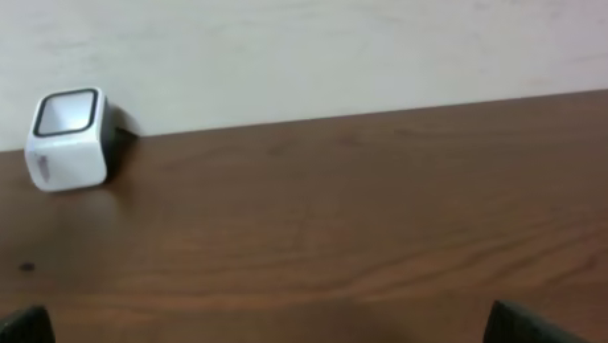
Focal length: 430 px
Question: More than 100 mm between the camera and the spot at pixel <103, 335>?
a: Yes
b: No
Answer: a

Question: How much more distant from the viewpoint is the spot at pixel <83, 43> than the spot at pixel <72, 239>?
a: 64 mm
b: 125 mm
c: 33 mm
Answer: b

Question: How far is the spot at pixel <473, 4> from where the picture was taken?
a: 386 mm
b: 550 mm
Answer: b

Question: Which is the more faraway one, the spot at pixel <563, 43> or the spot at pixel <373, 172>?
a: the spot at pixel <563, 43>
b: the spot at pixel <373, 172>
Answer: a

